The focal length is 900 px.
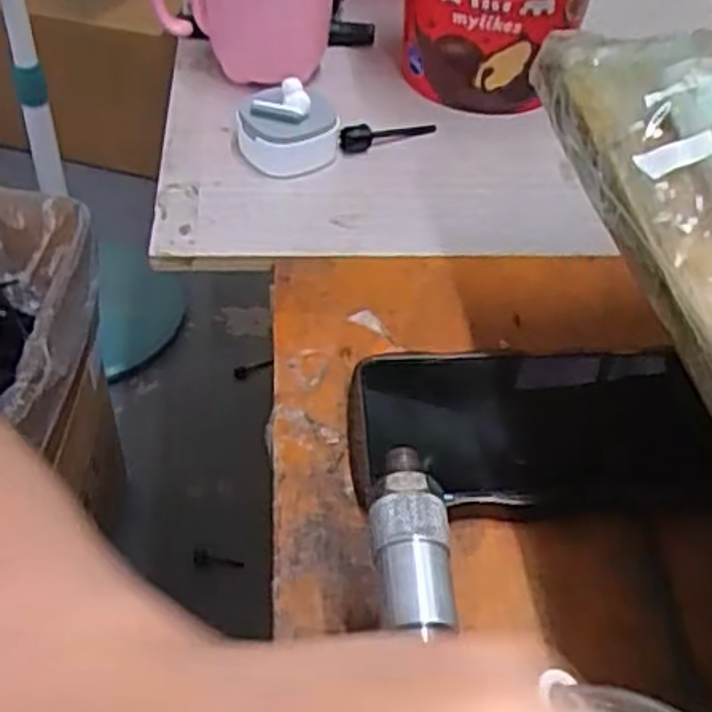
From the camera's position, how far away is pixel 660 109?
11.92 inches

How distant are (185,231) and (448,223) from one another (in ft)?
0.47

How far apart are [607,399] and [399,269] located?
0.16m

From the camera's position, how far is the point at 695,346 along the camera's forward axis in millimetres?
243

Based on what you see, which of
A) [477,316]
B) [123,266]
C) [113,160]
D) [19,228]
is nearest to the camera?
[477,316]

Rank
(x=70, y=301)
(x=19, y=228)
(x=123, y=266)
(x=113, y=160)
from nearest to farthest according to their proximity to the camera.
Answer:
1. (x=70, y=301)
2. (x=19, y=228)
3. (x=123, y=266)
4. (x=113, y=160)

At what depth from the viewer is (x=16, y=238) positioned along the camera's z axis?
926mm

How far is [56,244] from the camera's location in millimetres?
917

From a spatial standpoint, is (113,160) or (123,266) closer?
(123,266)

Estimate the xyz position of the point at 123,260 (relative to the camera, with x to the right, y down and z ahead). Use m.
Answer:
(-0.348, -0.143, 1.331)

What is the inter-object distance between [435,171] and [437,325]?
13.3 cm

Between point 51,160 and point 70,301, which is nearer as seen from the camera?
point 70,301

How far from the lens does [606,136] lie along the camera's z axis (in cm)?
30.7

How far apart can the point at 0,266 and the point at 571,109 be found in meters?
0.76

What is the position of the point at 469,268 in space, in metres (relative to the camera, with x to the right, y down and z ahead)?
(0.059, -0.046, 0.468)

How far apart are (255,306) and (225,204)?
0.99 m

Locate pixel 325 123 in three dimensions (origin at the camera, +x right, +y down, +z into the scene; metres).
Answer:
(-0.017, -0.133, 0.507)

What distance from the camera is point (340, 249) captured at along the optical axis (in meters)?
0.47

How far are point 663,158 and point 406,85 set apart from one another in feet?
1.06

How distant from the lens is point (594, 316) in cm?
42.5

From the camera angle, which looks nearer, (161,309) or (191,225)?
(191,225)

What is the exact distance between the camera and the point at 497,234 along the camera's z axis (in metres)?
0.49

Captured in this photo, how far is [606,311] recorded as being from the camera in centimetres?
42.6
